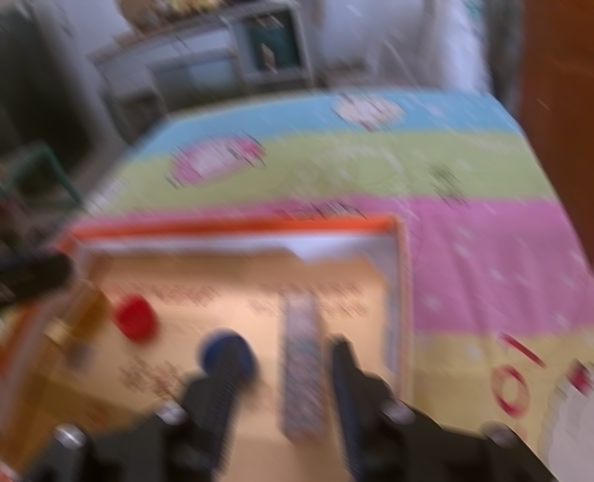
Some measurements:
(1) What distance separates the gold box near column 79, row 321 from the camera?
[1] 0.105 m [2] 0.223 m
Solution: 2
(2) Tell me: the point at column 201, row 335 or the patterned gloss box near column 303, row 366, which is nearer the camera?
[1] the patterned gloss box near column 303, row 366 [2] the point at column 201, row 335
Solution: 1
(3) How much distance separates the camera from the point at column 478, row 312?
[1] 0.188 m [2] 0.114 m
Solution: 1
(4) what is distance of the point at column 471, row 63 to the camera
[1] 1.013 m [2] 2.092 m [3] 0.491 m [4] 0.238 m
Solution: 1
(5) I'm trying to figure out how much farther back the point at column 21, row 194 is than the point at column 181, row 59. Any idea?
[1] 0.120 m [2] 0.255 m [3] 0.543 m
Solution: 3
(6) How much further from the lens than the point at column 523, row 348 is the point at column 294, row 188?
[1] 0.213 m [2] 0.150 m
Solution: 2
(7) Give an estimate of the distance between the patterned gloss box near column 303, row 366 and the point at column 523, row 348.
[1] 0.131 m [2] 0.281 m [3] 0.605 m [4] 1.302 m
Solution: 1
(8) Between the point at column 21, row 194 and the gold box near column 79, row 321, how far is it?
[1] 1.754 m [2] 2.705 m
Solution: 2
